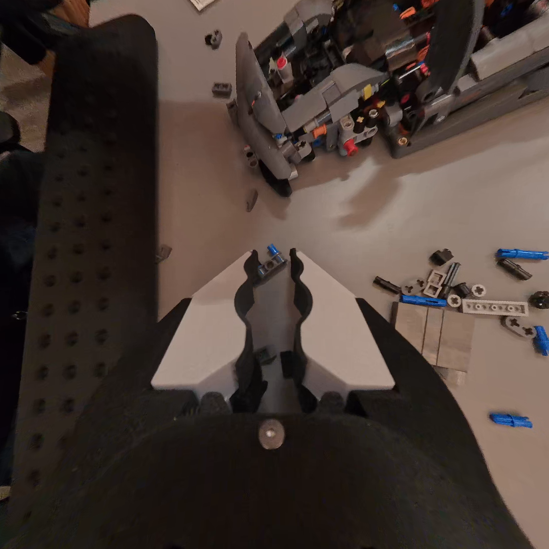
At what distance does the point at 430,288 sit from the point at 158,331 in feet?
0.49

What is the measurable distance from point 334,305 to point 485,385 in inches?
4.59

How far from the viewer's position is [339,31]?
14.3cm

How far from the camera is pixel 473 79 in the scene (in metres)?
0.12

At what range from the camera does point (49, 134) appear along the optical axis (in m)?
0.20

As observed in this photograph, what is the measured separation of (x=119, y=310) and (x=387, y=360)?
16.7cm

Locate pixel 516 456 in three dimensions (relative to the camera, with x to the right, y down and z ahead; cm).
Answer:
(12.9, 9.7, 12.3)

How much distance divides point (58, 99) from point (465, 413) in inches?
15.20

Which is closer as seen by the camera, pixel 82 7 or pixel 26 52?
pixel 26 52

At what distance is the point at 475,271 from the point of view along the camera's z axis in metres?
0.14

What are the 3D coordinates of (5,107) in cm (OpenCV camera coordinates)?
(-154.5, -95.6, 132.2)

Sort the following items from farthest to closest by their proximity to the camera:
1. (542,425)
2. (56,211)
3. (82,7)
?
(82,7) → (56,211) → (542,425)

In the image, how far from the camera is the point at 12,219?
1.057ft

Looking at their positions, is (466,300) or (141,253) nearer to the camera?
(466,300)

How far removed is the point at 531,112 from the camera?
151 millimetres

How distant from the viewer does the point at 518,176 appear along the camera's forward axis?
0.479 feet

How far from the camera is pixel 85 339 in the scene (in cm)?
15.8
